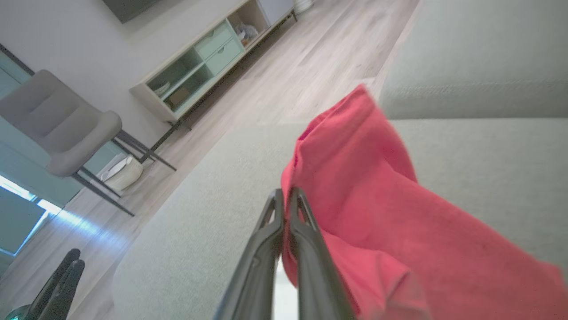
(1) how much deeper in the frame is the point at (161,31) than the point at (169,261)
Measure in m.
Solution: 1.52 meters
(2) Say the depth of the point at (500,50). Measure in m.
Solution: 0.34 meters
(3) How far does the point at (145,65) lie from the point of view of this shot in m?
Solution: 1.85 meters
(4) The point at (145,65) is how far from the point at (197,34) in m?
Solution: 0.62 meters
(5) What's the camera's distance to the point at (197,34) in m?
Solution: 2.12 meters
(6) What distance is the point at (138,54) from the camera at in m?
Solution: 1.79 meters
